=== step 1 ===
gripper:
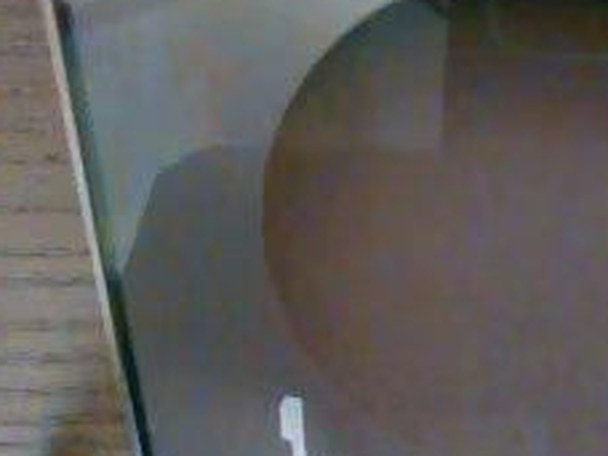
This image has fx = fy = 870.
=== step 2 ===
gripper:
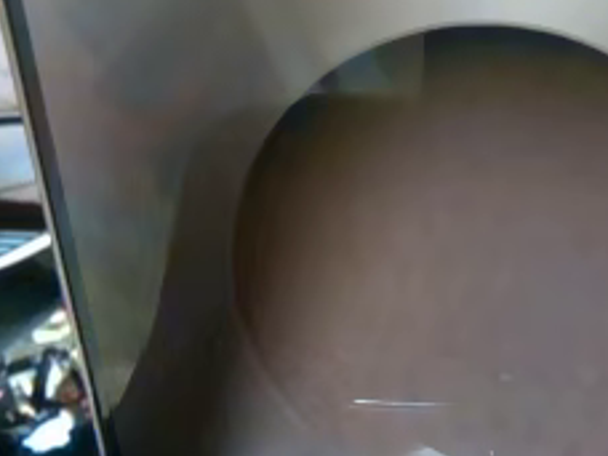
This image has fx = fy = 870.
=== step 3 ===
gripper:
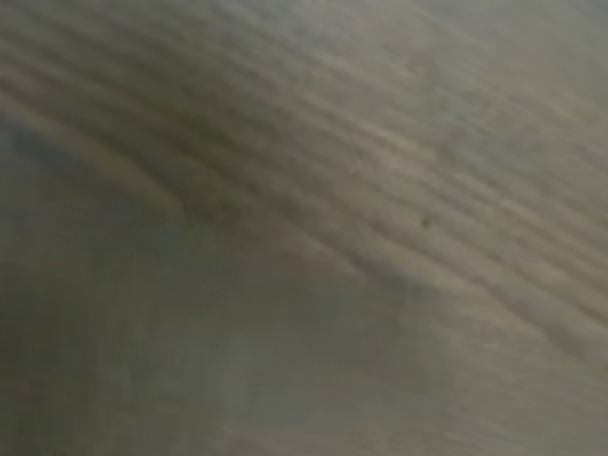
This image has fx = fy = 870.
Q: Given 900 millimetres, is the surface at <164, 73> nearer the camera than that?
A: yes
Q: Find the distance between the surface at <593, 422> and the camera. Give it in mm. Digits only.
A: 361
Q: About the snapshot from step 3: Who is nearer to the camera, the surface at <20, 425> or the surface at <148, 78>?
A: surface at <20, 425>
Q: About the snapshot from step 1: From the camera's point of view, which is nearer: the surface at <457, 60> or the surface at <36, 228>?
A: surface at <457, 60>
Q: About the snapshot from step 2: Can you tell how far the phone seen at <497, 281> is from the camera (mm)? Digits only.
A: 76
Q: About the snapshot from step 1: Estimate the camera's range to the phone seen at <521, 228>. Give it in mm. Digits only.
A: 75
